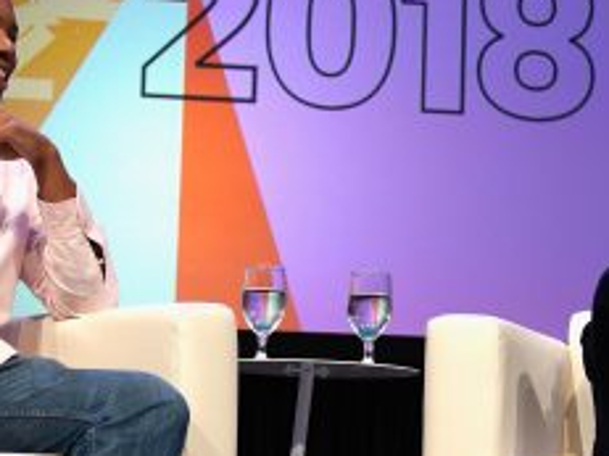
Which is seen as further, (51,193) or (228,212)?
(228,212)

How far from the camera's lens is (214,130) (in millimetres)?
5792

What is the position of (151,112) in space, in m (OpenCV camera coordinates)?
(-0.45, -0.34, 5.77)

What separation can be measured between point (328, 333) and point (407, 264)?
0.31m

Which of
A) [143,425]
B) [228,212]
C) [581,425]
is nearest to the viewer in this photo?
[143,425]

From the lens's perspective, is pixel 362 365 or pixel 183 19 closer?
pixel 362 365

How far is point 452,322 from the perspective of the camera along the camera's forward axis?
296cm

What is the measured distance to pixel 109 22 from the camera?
227 inches

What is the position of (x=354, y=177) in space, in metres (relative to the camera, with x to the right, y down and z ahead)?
(0.15, -0.15, 5.82)

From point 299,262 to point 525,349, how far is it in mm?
2729

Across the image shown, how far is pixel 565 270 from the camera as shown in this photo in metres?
5.81

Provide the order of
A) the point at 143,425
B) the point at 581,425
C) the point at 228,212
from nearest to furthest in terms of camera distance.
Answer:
the point at 143,425, the point at 581,425, the point at 228,212

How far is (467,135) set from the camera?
5.87 m

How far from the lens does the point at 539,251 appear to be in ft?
19.1

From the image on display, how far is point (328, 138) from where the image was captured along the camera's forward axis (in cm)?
583

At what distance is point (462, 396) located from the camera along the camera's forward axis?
2915mm

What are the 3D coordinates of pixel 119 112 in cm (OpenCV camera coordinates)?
(-54, -34, 576)

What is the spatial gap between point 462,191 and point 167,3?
104cm

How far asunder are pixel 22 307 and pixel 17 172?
8.70 ft

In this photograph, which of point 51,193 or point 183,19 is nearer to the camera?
point 51,193

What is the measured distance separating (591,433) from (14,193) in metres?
1.07

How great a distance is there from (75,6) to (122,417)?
10.8 feet

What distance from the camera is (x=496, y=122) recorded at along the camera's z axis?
5869 mm
